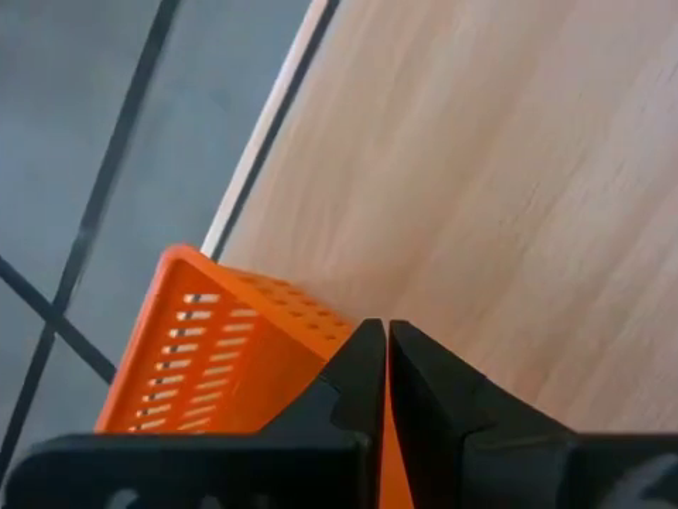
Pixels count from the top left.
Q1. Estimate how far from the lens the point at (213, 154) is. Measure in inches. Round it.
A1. The point at (213, 154) sits 46 inches from the camera.

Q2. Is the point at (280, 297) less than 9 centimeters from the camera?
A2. No.

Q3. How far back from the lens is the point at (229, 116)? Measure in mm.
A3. Relative to the camera, the point at (229, 116) sits at a depth of 1151 millimeters.

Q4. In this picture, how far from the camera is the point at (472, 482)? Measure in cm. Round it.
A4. From the lens, the point at (472, 482) is about 5 centimeters away.

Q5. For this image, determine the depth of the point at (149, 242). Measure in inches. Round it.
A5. Relative to the camera, the point at (149, 242) sits at a depth of 50 inches.

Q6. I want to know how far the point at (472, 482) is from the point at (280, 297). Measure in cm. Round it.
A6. The straight-line distance between the point at (472, 482) and the point at (280, 297) is 10 centimeters.

